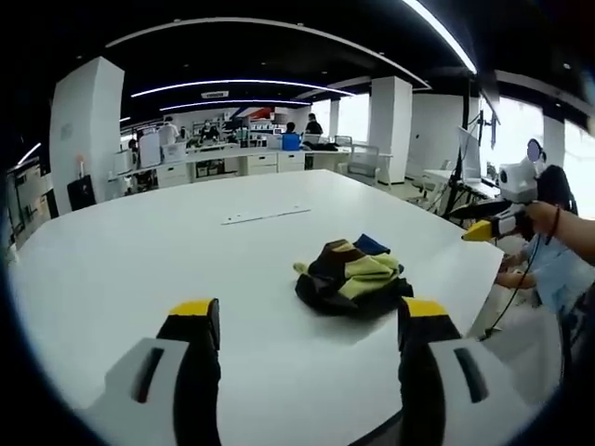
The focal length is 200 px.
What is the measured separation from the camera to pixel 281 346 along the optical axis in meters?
0.23

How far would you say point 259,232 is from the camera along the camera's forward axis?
1.665ft

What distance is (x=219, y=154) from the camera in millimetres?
2354

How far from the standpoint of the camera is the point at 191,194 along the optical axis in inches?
31.50

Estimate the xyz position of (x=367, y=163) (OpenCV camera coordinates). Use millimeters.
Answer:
(949, -883, 2844)

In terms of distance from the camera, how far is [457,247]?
0.44 m

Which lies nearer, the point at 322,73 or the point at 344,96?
the point at 322,73

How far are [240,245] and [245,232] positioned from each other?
62 millimetres

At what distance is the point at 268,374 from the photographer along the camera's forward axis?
0.603ft

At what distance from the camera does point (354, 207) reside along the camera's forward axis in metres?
0.69

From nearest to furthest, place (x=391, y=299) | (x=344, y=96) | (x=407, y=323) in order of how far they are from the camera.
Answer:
(x=407, y=323) → (x=391, y=299) → (x=344, y=96)

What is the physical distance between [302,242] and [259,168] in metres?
2.16

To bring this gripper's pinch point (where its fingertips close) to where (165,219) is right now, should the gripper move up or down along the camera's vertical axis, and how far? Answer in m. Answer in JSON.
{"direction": "up", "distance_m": 0.052}

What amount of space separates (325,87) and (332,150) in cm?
313.6

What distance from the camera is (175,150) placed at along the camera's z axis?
6.095 feet

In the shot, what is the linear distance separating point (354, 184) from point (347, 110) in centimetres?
542.9

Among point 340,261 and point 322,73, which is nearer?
point 340,261

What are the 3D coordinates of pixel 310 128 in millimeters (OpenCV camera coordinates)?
(114, -2155, 4277)

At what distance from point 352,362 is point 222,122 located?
6404mm

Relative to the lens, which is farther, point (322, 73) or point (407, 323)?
point (322, 73)

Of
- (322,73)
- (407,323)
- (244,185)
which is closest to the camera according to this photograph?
(407,323)

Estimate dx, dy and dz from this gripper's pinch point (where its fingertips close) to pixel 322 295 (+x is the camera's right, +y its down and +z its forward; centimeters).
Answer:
(2.5, 5.4, 13.6)

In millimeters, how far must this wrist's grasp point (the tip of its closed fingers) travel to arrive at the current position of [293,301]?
199

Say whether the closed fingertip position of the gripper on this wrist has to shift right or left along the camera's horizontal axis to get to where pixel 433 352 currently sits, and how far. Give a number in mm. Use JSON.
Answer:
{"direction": "right", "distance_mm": 53}

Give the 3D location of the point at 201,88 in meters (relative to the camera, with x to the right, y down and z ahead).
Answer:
(-2.933, -3.681, 3.997)

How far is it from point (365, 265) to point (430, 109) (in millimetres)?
5198

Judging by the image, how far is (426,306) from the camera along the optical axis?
0.09m
